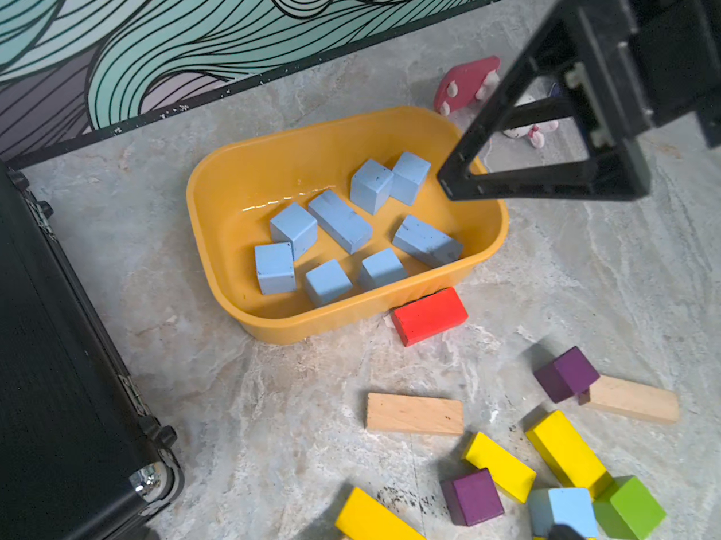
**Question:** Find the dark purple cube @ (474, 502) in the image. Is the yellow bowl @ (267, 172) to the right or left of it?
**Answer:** left

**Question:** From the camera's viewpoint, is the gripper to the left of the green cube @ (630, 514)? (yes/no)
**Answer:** yes

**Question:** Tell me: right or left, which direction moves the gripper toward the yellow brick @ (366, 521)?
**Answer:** right

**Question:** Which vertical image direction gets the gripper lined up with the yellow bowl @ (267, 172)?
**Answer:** up

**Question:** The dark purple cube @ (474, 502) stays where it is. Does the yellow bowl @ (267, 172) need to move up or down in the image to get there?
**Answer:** down

